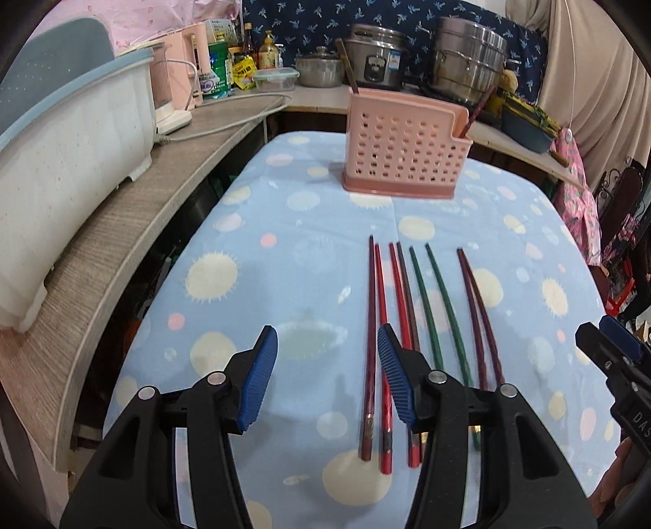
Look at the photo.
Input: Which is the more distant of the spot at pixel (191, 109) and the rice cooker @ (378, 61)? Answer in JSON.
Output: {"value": "rice cooker @ (378, 61)"}
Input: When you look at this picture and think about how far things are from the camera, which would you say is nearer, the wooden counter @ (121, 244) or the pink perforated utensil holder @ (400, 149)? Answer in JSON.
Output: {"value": "wooden counter"}
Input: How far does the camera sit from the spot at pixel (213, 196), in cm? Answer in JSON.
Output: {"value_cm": 53.4}
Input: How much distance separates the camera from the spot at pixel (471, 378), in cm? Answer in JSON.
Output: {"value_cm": 18.8}
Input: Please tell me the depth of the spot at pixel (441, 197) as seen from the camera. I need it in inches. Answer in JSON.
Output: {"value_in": 14.3}
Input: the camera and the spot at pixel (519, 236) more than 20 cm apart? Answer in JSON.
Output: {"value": true}
